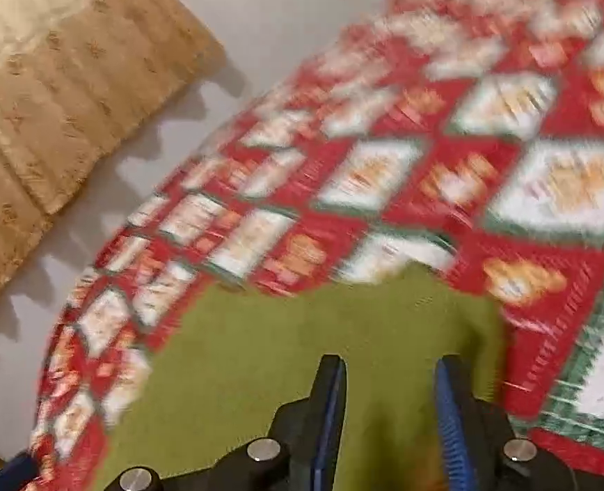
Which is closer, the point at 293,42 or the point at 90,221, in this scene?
the point at 90,221

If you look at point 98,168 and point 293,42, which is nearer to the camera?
point 98,168

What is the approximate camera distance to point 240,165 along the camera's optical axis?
1.752 ft

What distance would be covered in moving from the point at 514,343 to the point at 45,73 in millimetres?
1598

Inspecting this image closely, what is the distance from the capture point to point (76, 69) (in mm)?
1283

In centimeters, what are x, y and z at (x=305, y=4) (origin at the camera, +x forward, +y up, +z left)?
(178.9, 112.7, 3.3)

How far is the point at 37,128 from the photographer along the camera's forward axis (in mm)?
1227

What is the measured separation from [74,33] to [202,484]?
1.65 meters

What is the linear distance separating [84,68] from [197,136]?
1.821ft

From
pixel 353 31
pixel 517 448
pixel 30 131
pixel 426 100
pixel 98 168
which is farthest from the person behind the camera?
pixel 98 168

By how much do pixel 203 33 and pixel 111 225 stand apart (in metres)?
0.81

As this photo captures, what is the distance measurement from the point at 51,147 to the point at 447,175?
4.714 ft

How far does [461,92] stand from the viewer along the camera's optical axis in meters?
0.32

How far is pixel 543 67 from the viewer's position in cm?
27.4

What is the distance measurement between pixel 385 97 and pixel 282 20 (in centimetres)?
161.0

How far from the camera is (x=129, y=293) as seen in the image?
1.535 feet

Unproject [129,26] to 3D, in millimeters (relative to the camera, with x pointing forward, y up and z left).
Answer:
(1353, 796, 679)

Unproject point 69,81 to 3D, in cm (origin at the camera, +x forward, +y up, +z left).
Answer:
(127.7, 56.8, 85.2)

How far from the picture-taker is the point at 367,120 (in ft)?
1.27

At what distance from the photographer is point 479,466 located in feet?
0.23

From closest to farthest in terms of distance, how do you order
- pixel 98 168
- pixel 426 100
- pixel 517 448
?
pixel 517 448 → pixel 426 100 → pixel 98 168

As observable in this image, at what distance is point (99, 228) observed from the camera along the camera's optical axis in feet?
4.93

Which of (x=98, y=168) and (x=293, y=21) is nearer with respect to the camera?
(x=98, y=168)
